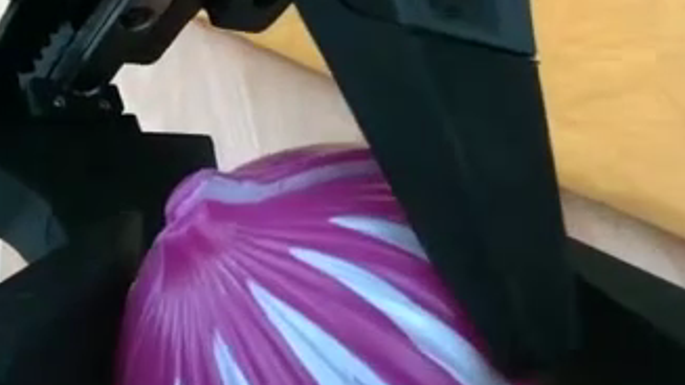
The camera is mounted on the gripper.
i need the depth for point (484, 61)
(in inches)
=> The depth is 3.0 in.
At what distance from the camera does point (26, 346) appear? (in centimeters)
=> Roughly 6.3 cm from the viewpoint.
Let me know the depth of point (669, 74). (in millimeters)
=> I'd estimate 282 mm.
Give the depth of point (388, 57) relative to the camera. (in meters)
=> Estimated at 0.070 m.
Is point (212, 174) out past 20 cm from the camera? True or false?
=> false
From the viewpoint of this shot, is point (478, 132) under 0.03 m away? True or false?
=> false
